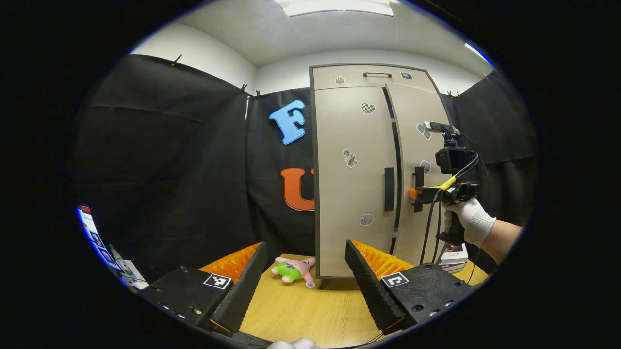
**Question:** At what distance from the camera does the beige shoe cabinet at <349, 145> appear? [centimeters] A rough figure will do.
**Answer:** 45 centimeters

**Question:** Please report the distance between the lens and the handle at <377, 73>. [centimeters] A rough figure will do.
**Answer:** 42 centimeters

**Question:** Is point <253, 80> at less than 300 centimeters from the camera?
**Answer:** yes

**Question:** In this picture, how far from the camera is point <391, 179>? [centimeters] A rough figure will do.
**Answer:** 41 centimeters

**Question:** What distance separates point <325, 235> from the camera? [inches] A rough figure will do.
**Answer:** 19 inches

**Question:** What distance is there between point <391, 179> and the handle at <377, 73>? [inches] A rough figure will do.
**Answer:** 18 inches

